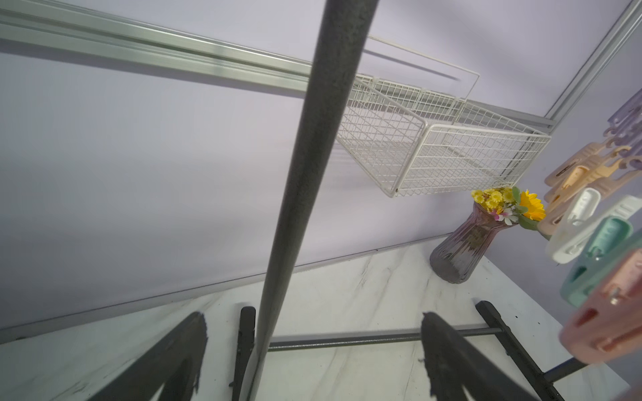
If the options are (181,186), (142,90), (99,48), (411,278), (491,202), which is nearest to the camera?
(99,48)

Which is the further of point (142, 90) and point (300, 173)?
point (142, 90)

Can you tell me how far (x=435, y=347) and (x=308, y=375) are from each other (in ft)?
1.203

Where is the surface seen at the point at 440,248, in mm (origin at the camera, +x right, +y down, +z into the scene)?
(346, 131, 626)

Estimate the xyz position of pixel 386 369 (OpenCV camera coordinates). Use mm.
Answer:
(127, 291, 408)

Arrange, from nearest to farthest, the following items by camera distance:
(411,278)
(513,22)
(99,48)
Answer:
(99,48) → (513,22) → (411,278)

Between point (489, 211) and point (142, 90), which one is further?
point (489, 211)

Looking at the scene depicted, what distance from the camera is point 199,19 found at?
22.9cm

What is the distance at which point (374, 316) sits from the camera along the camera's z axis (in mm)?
483

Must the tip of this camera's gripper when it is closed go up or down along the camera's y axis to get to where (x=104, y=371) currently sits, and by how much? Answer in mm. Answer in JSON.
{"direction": "down", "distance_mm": 180}

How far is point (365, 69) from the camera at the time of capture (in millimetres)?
330

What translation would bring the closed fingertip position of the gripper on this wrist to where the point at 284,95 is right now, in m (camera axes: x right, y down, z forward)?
(-0.044, -0.182, 0.212)

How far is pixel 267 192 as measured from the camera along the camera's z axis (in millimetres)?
394

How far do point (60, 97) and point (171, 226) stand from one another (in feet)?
0.631

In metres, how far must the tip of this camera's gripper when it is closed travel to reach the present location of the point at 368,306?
0.453

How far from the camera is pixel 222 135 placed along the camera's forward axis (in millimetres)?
308

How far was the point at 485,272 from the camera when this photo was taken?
0.682 meters

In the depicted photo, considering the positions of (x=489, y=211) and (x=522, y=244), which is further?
(x=522, y=244)

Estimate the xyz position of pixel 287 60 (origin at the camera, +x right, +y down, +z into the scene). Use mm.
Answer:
(-34, -155, 272)

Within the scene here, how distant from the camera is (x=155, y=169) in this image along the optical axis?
29.9cm

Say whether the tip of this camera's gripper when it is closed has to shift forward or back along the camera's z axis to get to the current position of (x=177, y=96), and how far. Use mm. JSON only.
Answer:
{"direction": "forward", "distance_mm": 167}

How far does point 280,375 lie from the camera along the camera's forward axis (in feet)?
1.190

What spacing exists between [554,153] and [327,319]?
761mm

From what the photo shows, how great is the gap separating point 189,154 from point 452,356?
333 mm

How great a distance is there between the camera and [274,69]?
27.2cm

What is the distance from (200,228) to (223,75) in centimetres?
23.6

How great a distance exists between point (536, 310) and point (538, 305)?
0.095 ft
